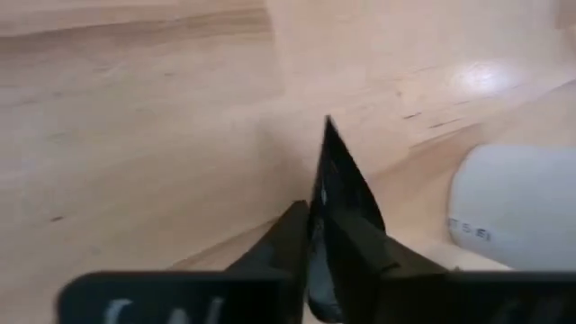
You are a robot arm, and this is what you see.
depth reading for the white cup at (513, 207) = 15.0cm
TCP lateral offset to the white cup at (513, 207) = right: 10.6cm
